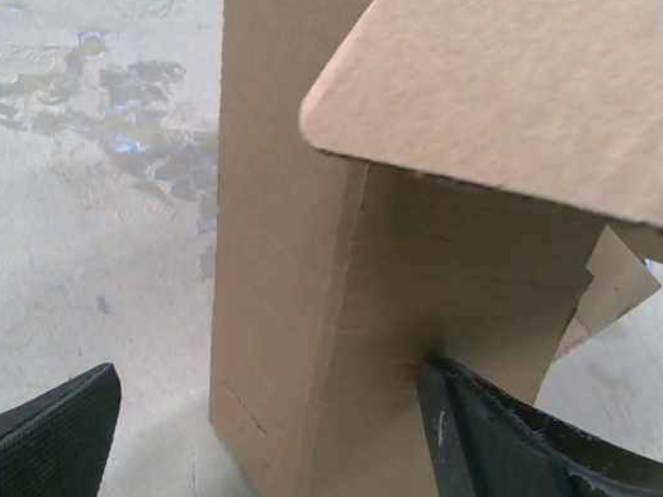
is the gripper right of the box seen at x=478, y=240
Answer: No.
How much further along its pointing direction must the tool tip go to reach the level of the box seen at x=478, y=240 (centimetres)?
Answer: 1.1
